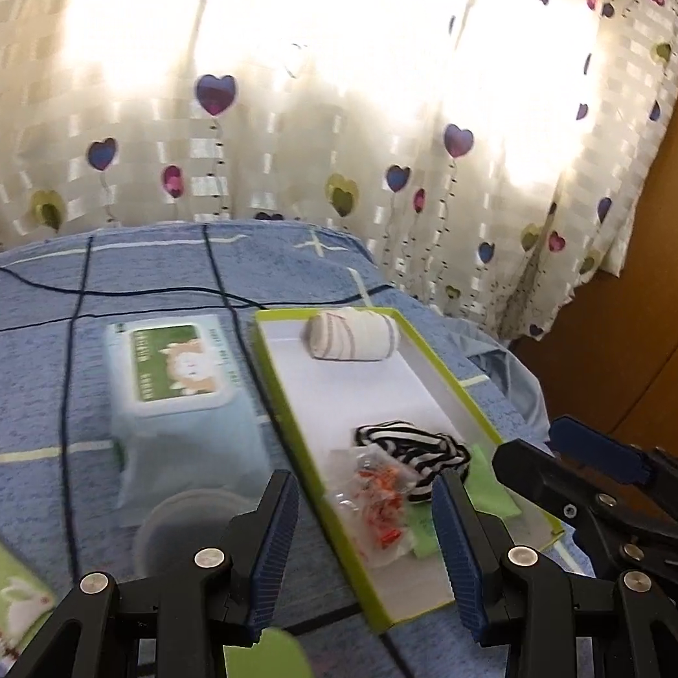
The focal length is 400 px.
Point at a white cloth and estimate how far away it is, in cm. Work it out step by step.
Pixel: (348, 333)
Edges: (307, 334), (399, 334)
Span in the image = 399 - 307 = 92 px
Real span ≈ 8.4 cm
Distance from the camera = focal length · real span / span in the image = 400 · 8.4 / 92 = 36.5 cm
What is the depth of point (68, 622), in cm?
4.9
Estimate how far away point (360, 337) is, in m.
0.35
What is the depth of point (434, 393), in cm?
37.4
